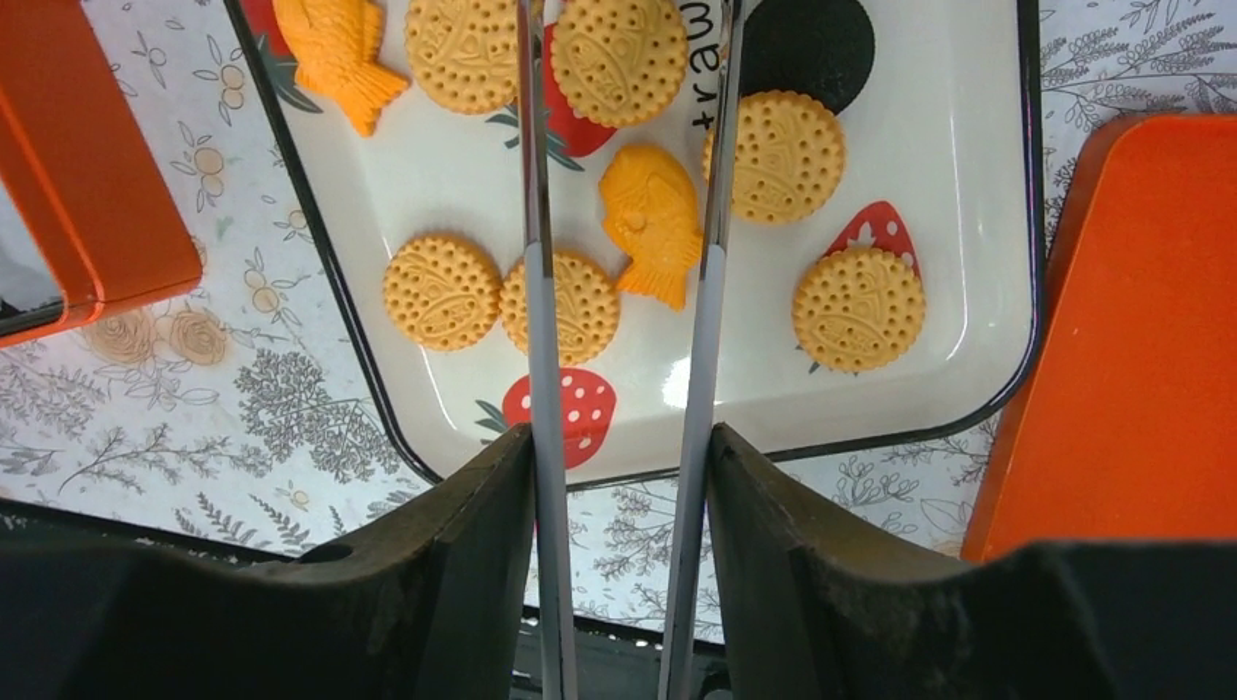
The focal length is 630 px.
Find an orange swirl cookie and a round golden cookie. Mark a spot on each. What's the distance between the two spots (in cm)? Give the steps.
Orange swirl cookie: at (439, 283), depth ≈ 25.3 cm
Round golden cookie: at (861, 290), depth ≈ 23.5 cm
Offset across the image ≈ 16.3 cm
Depth offset = 25.3 − 23.5 = 1.8 cm
Total distance = √(offset across the image² + depth offset²) = √(16.3² + 1.8²) = 16.4 cm
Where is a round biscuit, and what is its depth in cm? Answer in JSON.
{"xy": [620, 37], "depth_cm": 21.6}
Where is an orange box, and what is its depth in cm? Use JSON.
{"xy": [105, 225], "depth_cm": 23.7}
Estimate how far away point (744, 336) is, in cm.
25.8
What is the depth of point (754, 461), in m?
0.112
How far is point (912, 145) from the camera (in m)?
0.227
